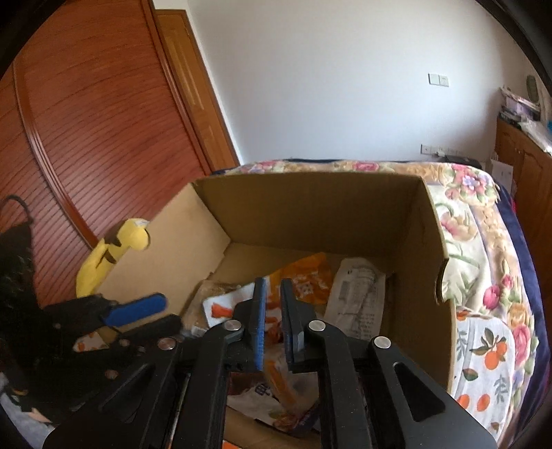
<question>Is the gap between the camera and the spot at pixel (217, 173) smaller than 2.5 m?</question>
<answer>yes</answer>
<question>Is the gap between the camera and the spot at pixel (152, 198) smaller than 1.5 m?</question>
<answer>yes</answer>
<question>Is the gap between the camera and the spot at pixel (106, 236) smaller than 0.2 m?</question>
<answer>no</answer>
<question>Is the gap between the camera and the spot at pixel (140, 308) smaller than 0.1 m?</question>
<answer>no</answer>
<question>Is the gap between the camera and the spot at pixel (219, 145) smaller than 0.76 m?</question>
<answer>no</answer>
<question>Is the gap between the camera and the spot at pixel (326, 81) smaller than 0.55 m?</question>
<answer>no</answer>
